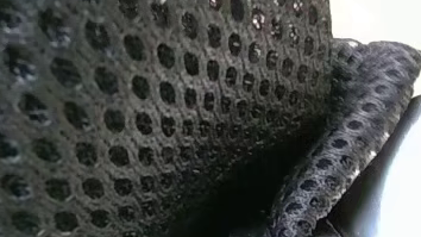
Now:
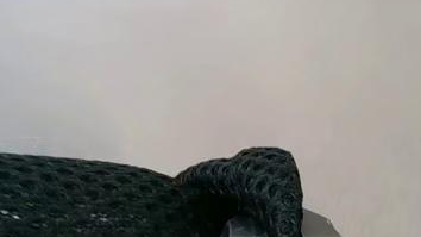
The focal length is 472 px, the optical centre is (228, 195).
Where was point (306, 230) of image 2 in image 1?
on the gripper
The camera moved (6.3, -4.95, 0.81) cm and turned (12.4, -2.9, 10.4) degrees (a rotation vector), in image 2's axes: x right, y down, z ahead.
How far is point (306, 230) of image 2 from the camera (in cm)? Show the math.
Match in image 1: it moves with the camera, so can't triangulate
Depth by eye ~ 7.6 cm
